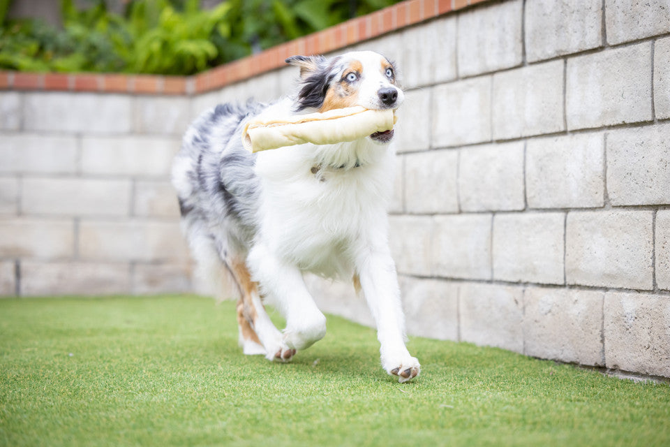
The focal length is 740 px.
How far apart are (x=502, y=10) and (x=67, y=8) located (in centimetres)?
714

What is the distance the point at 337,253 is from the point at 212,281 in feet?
4.70

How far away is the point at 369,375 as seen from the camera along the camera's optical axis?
149 inches

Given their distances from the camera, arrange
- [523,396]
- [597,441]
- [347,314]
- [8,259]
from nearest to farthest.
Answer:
[597,441]
[523,396]
[347,314]
[8,259]

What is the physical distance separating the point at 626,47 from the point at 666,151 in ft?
1.95

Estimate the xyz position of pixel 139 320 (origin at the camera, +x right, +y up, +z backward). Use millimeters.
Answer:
(-1628, -807, -6152)

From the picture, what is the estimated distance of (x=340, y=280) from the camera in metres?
4.25

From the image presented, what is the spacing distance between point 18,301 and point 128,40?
3.74m

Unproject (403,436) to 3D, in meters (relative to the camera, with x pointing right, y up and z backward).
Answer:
(0.23, -0.73, -2.53)

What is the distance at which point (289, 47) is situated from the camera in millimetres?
6930

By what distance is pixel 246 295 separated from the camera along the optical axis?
15.5ft

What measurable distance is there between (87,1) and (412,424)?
29.5 ft

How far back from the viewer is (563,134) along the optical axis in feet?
13.4

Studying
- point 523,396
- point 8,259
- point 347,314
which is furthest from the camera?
point 8,259

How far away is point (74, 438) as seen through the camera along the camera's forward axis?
102 inches

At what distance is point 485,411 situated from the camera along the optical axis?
2916mm

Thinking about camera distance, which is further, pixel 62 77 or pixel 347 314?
pixel 62 77

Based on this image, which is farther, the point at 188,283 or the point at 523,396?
the point at 188,283

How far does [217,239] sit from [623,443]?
10.2ft

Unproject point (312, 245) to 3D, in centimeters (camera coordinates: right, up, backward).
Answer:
(-12, -12, -390)

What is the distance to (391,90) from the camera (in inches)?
138

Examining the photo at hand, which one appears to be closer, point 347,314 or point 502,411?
point 502,411

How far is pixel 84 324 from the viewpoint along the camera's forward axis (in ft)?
19.3
